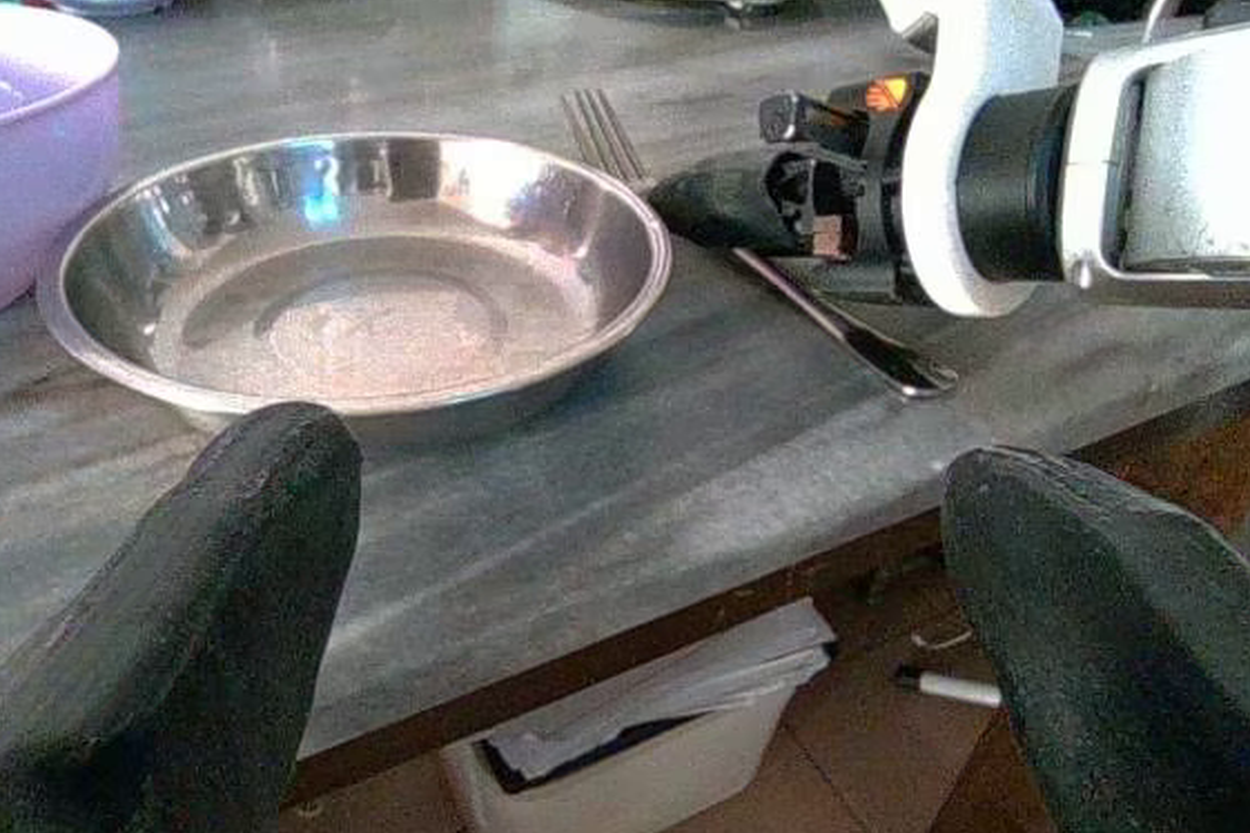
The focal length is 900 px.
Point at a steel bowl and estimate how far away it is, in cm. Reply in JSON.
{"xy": [426, 286], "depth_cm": 26.9}
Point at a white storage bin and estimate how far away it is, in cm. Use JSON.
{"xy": [694, 760], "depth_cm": 78.9}
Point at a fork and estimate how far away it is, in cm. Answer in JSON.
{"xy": [598, 132], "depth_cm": 39.3}
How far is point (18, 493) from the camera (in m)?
0.198
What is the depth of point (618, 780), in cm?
74.8
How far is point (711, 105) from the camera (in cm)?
43.3
